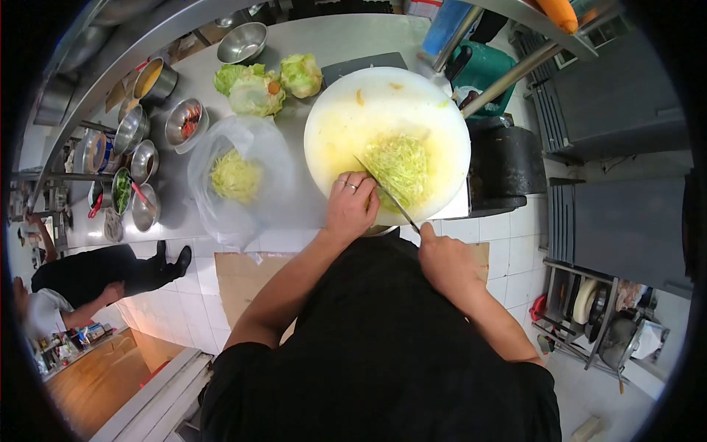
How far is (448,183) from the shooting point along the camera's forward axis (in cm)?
44.3

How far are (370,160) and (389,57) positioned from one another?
1.083 feet

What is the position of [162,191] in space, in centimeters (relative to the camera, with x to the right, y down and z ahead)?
(-61.9, -11.4, 53.1)

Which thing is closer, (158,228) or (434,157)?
(434,157)

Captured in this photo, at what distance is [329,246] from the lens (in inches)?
16.11

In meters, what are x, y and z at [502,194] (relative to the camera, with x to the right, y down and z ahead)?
(0.458, -0.099, 0.592)

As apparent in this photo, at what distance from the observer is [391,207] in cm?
44.5

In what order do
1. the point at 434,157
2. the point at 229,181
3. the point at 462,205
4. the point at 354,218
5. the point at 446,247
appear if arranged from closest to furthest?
the point at 446,247, the point at 354,218, the point at 434,157, the point at 229,181, the point at 462,205

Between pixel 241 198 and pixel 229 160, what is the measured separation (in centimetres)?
10.9

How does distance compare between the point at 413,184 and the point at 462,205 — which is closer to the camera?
the point at 413,184

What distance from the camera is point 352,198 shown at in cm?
39.7

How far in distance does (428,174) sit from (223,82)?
1.873ft

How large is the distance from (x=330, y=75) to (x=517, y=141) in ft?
1.847

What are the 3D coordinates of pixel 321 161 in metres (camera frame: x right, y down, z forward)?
(-0.069, -0.133, 0.449)

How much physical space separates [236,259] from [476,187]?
1451 millimetres

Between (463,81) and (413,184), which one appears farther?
(463,81)

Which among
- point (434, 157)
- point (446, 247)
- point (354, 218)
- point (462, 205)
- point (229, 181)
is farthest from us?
point (462, 205)

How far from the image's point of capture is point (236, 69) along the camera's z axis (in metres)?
0.442

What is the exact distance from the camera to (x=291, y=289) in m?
0.367

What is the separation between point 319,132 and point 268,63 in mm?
372

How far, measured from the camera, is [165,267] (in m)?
1.214

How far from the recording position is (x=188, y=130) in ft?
1.625

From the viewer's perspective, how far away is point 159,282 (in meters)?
1.145
